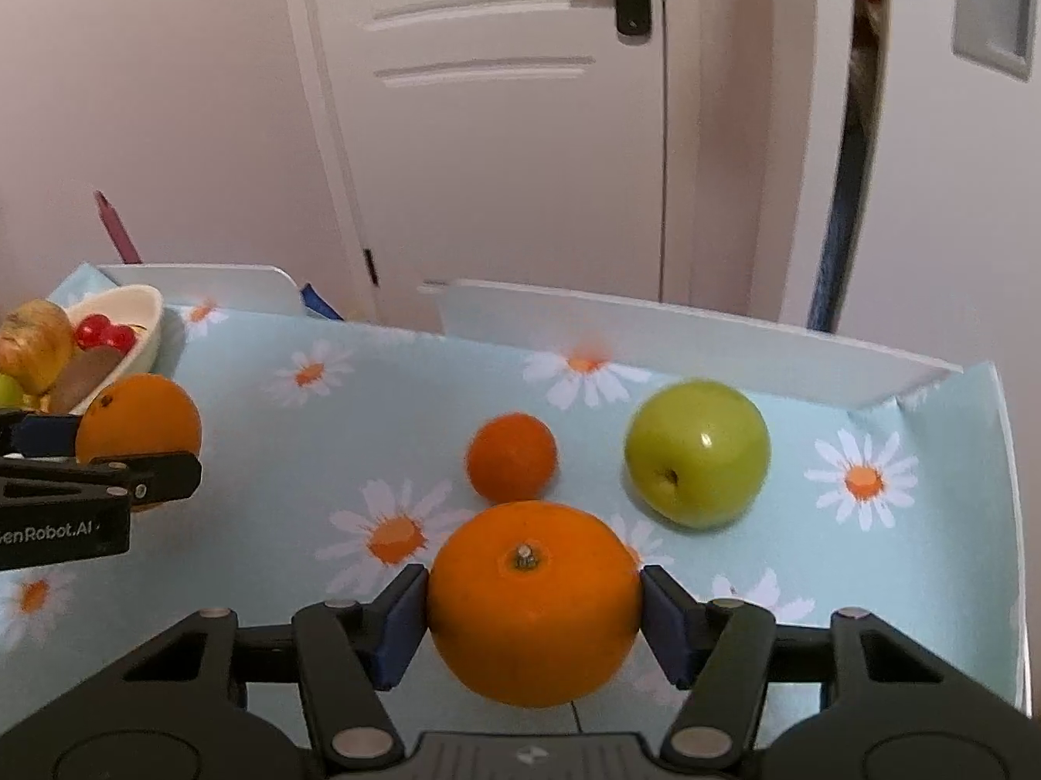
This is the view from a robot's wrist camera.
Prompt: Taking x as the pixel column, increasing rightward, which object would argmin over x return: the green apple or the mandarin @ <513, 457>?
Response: The mandarin.

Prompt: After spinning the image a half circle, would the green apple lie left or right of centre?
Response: Left.

